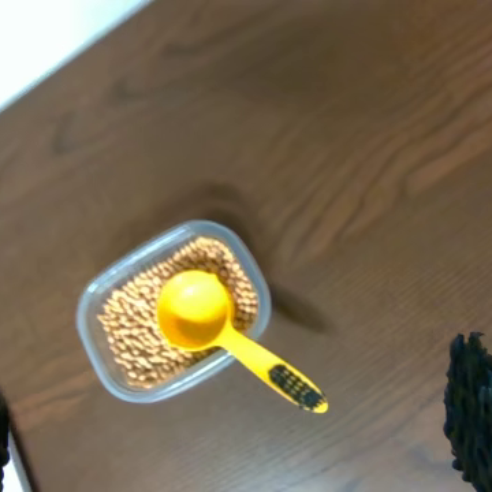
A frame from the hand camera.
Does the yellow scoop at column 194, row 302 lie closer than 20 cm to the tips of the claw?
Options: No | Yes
No
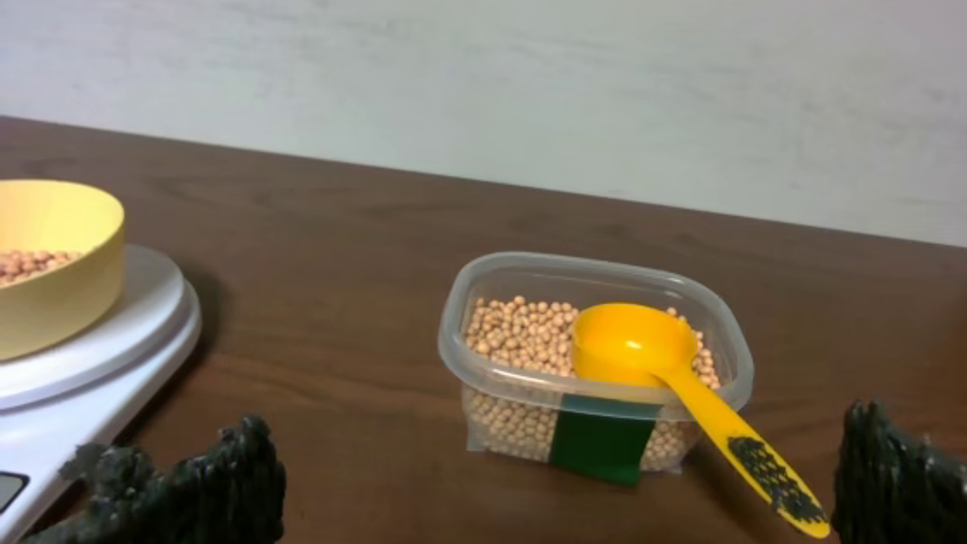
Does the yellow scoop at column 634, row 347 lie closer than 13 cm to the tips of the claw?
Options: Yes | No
No
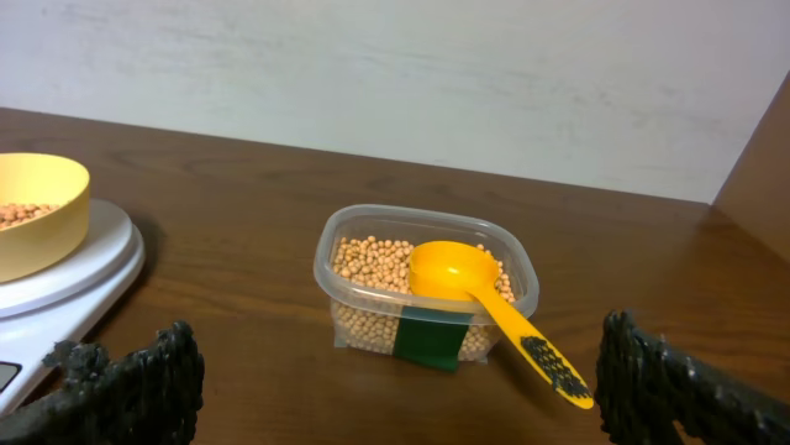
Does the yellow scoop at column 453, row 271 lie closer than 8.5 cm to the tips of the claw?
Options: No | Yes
No
